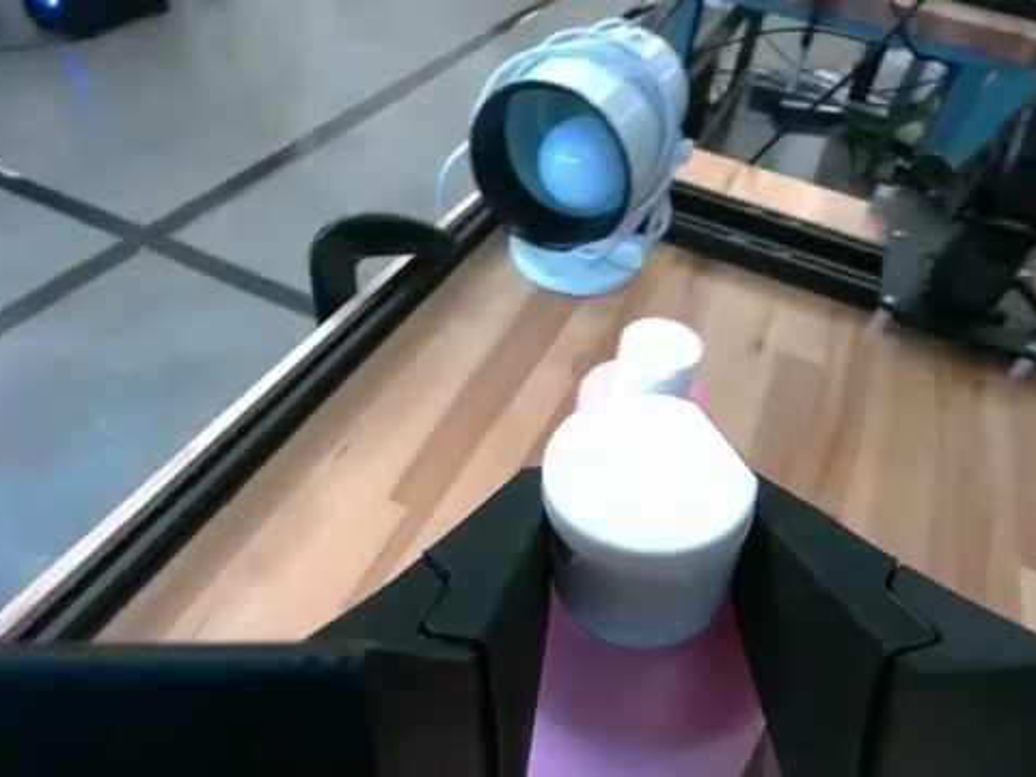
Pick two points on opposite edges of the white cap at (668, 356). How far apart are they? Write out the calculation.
Actual size ≈ 2.8 cm
Endpoints: (616, 354), (700, 358)
Size in the image = √((700 - 616)² + (358 - 354)²) = 84 px
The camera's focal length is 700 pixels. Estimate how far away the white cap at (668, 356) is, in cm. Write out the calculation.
Distance = focal length × actual size / size in the image = 700 × 2.8 / 84 = 23.3 cm
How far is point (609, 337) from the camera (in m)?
0.497
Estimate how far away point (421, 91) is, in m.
2.741
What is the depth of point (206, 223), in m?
1.956
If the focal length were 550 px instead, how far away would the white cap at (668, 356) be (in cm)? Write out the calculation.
Distance = focal length × actual size / size in the image = 550 × 2.8 / 84 = 18.3 cm
